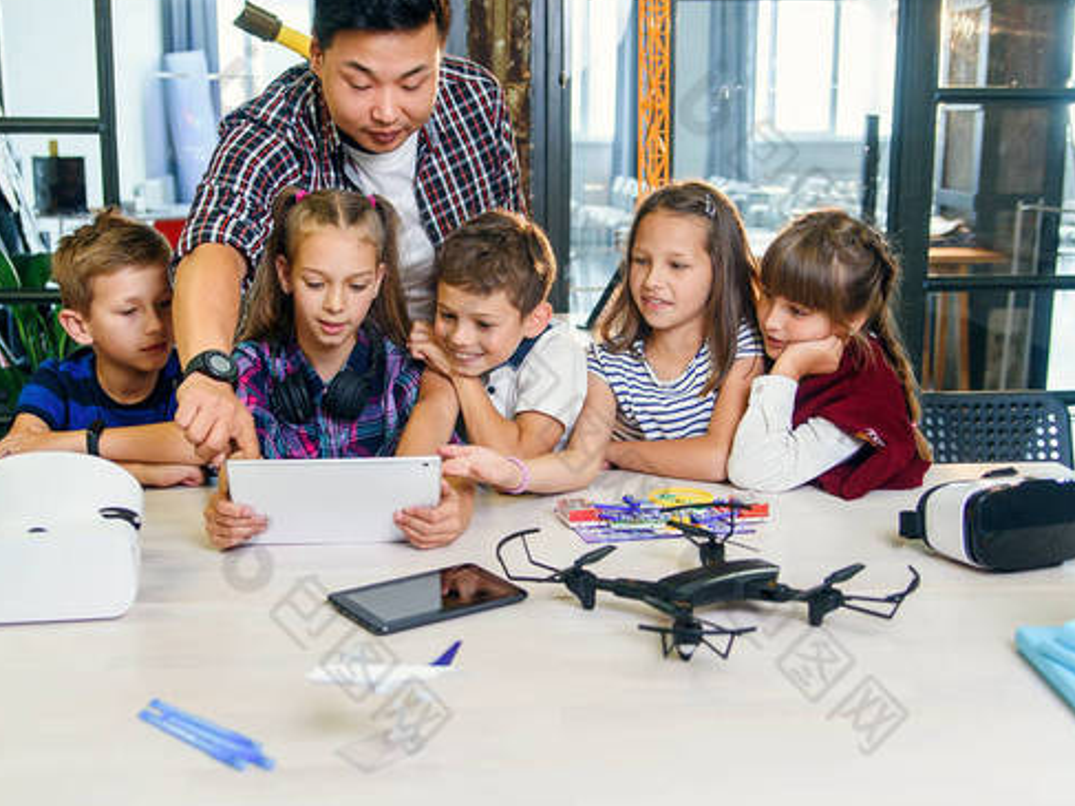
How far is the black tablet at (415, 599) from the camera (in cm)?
131.3
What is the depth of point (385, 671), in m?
1.047
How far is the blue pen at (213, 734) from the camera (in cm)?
101.5
